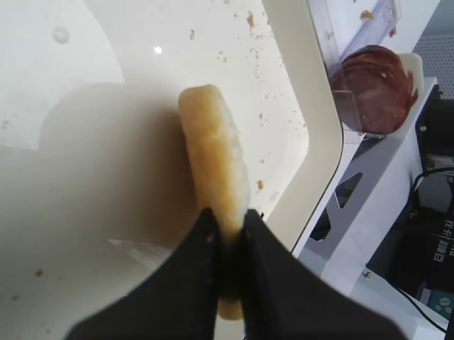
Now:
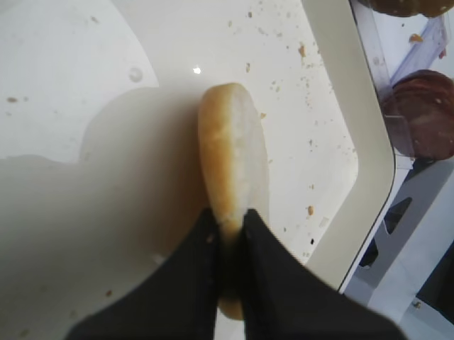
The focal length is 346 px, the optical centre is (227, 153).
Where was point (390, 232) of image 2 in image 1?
[342, 206]
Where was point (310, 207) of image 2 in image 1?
[260, 181]
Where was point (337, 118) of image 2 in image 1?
[287, 93]
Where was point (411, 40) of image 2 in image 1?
[363, 17]
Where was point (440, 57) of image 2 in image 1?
[390, 35]
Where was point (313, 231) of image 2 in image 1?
[263, 205]
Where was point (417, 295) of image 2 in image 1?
[367, 266]
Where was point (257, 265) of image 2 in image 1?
on the gripper
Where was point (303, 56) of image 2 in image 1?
[252, 26]
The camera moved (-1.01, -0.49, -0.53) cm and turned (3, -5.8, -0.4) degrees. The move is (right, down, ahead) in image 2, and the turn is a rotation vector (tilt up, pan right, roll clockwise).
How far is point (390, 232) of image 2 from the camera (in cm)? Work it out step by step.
Match in image 1: (342, 206)
Lens distortion: small
With the camera's turn undone = (342, 206) rotated by (-3, 5.8, 0.4) degrees = (383, 228)
Parallax in x = 383 - 390 = -7 px, too small to triangulate
Depth by eye ~ 45.0 cm
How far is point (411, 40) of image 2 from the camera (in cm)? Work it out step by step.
Match in image 1: (363, 17)
Lens distortion: small
With the camera's turn undone = (363, 17) rotated by (-3, 5.8, 0.4) degrees = (403, 33)
Parallax in x = 403 - 411 = -8 px, too small to triangulate
Depth by eye ~ 31.6 cm
